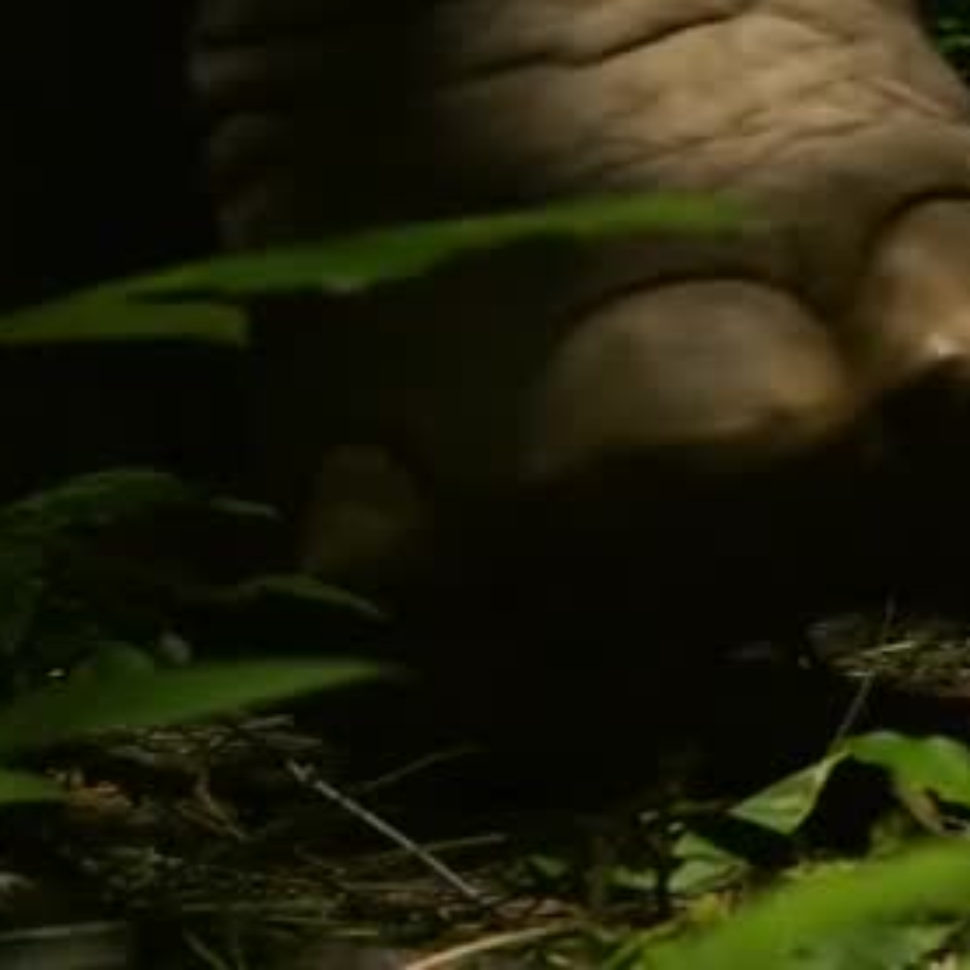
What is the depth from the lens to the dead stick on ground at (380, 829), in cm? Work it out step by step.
Opposite edges: (286, 761), (493, 908)
Real size parallel to the image plane: about 8.0 cm
Size in pixels = sqrt((493 - 286)^2 + (908 - 761)^2) = 254 px
Focal length: about 7100 px
Distance = focal length * real size / size in pixels = 7100 * 8.0 / 254 = 223.6 cm
